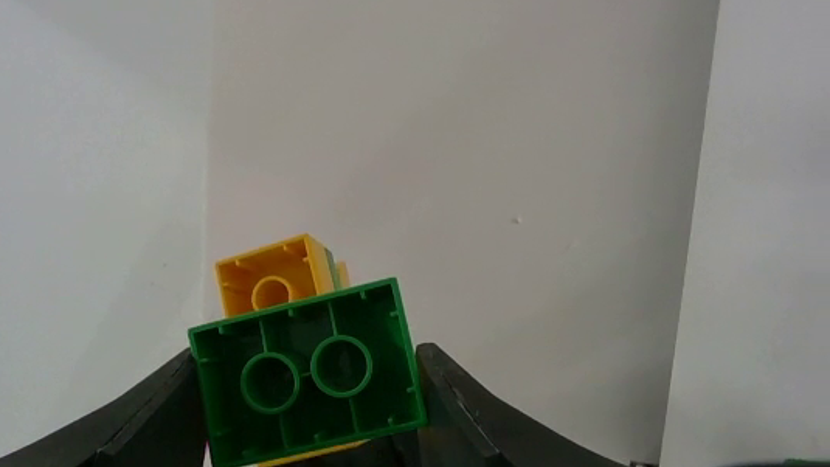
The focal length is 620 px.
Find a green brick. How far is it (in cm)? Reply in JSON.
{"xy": [314, 373], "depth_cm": 12.9}
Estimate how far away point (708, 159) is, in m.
0.572
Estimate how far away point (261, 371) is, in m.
0.136
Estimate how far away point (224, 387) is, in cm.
13.8
